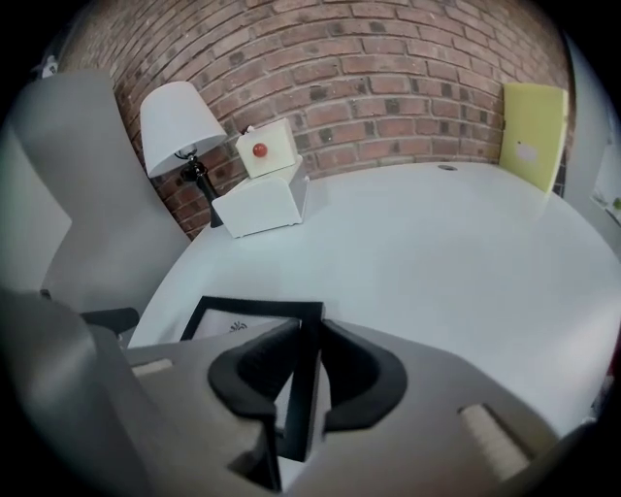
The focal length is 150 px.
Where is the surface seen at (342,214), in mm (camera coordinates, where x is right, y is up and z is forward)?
(50, 58, 238)

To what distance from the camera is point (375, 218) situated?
0.21m

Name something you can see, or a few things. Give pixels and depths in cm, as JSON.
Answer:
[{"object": "red-buttoned cube", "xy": [261, 148], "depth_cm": 25.4}]

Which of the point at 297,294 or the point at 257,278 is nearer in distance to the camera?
the point at 297,294

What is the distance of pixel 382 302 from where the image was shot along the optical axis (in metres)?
0.12

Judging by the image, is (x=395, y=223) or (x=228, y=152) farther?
(x=228, y=152)

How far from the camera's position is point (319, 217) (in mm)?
246

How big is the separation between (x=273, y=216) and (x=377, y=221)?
6.46 inches

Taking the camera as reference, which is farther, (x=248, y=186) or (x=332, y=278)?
(x=248, y=186)

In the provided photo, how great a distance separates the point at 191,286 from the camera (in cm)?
20.3

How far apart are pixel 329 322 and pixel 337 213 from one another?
18.7 cm

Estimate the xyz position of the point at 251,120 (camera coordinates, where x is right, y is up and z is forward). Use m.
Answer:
(-0.162, 0.346, 0.305)

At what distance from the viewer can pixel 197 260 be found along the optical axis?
25.9 cm

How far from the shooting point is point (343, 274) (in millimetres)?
153

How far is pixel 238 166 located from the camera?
0.39 meters

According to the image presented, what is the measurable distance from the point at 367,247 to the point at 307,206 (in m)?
0.17

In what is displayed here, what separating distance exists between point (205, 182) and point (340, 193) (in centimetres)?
33.9

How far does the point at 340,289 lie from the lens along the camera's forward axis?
14.1 cm
